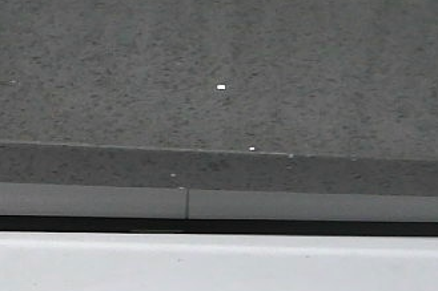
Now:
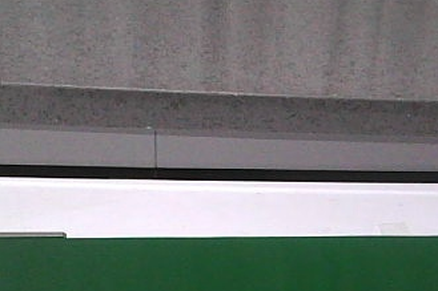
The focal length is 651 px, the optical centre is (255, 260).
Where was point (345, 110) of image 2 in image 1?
[423, 172]
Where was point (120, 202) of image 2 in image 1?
[146, 273]
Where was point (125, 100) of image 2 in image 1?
[154, 160]
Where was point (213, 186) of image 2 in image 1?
[255, 246]
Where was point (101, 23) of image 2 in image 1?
[121, 19]
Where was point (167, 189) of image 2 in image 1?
[200, 250]
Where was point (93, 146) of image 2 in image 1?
[114, 202]
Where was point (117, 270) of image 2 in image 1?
out of view
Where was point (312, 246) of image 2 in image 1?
out of view
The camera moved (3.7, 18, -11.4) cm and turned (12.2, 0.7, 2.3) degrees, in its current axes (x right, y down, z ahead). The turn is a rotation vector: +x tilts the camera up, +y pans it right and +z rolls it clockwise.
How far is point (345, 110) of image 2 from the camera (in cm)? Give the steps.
Match in image 1: (423, 172)
Lens distortion: small
Corrected for the turn = (423, 172) rotated by (-12.2, -0.7, -2.3) degrees = (413, 305)
Shift in y = 305 - 110 = 195 px
Pixels from centre = 305 - 260 = 45 px
Depth = (focal length * move down - pixels from centre * move ahead) / shift = (651 * 18 - 45 * (-11.4)) / 195 = (11718 - (-513)) / 195 = 12231 / 195 = 62.7 cm
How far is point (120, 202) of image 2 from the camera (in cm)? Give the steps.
Match in image 1: (146, 273)
Lens distortion: small
Corrected for the turn = (146, 273) rotated by (-12.2, -0.7, -2.3) degrees = (138, 419)
Shift in y = 419 - 202 = 217 px
Pixels from centre = 419 - 260 = 159 px
Depth = (focal length * move down - pixels from centre * move ahead) / shift = (651 * 18 - 159 * (-11.4)) / 217 = (11718 - (-1812.6)) / 217 = 13530.6 / 217 = 62.4 cm
